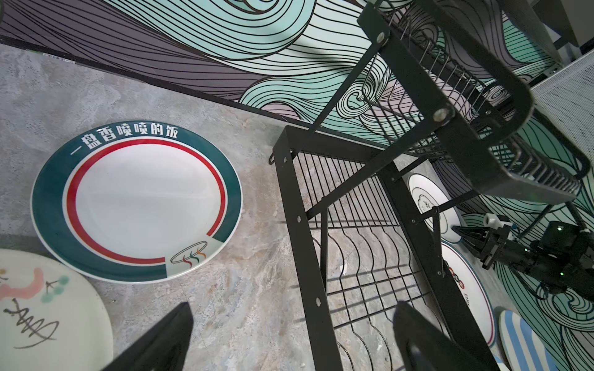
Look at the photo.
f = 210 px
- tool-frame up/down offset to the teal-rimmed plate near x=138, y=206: 1.5 in down
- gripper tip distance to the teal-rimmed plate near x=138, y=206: 9.2 in
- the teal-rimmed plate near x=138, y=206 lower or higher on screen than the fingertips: higher
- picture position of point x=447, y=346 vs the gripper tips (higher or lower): lower
